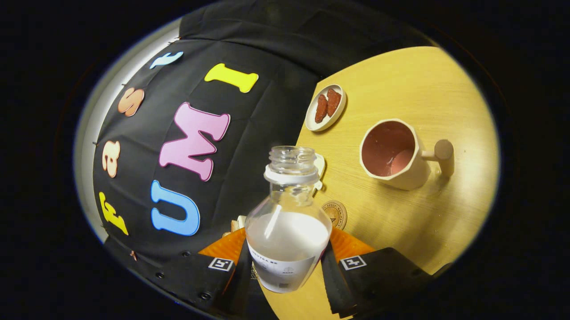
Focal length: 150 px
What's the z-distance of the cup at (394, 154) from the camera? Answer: 20.4cm.
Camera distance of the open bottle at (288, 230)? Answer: 8.4cm.
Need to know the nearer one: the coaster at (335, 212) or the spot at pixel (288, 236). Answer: The spot at pixel (288, 236).
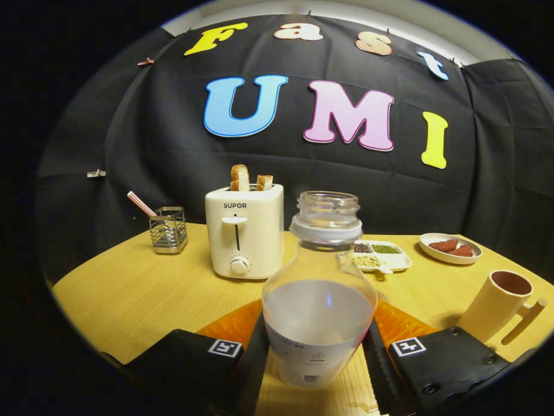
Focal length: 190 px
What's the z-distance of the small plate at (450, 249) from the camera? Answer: 36.1cm.
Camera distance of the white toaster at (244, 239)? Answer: 28.8cm.
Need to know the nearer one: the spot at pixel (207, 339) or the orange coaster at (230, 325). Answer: The spot at pixel (207, 339).
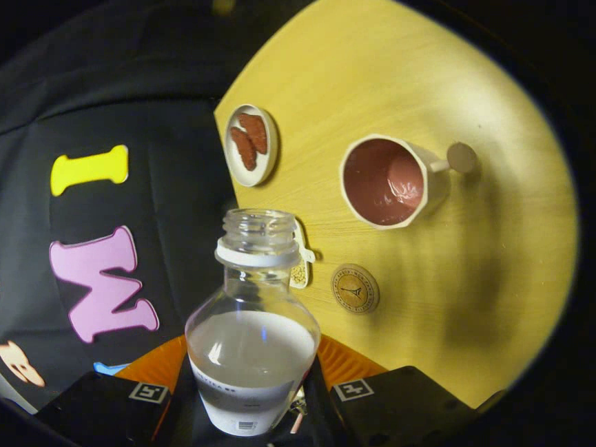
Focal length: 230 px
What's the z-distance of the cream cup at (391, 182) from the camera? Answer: 25.7cm.
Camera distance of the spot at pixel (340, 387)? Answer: 6.6cm.
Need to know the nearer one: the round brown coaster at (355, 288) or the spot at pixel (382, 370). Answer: The spot at pixel (382, 370).
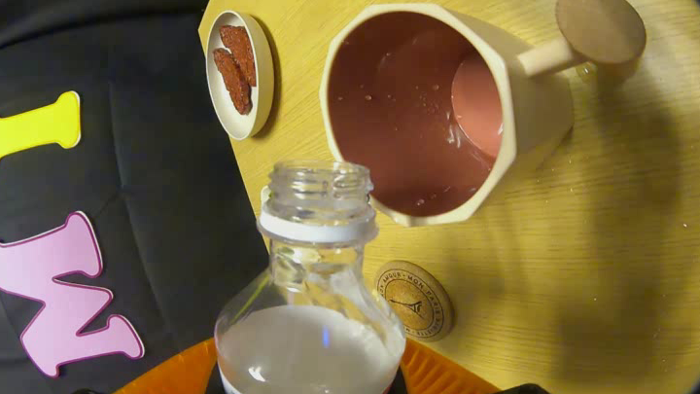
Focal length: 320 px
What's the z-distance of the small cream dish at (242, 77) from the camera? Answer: 40.3cm.
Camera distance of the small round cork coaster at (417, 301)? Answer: 28.3cm.
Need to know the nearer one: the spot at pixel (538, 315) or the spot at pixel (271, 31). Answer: The spot at pixel (538, 315).
